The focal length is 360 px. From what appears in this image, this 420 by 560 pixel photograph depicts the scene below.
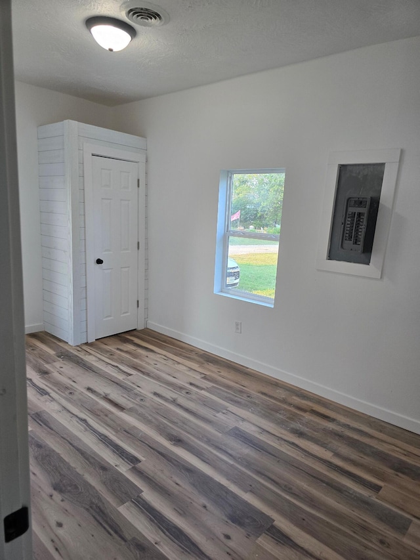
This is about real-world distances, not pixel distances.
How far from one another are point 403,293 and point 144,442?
2118mm

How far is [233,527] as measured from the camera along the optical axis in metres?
1.80

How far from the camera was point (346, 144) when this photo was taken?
110 inches

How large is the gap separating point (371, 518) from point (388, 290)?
4.93 ft

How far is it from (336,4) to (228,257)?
2.30 metres

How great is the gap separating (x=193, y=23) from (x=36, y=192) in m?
2.61

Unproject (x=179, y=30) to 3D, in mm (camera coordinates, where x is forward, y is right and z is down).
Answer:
(2486, -211, -1721)

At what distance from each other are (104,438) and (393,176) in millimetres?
2723

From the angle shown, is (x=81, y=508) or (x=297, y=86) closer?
(x=81, y=508)

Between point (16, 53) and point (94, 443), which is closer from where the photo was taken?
point (94, 443)

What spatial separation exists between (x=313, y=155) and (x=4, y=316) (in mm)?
2934

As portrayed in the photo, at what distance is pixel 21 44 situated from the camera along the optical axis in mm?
2826

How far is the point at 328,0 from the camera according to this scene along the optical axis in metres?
2.05

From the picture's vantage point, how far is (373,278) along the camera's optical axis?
2.74 meters

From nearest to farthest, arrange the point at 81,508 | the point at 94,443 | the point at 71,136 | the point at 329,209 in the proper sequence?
the point at 81,508 → the point at 94,443 → the point at 329,209 → the point at 71,136

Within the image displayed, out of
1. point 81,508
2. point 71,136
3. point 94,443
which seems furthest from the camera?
point 71,136

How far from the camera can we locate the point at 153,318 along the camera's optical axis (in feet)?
15.1

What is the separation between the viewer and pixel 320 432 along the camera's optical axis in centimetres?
262

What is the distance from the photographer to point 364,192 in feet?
9.00

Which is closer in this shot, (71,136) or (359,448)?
(359,448)

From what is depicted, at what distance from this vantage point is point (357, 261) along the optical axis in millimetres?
2820

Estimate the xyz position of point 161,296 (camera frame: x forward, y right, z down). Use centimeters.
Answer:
(444, -59, 20)

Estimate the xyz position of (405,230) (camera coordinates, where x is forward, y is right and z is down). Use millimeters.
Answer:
(2578, 1397, -352)
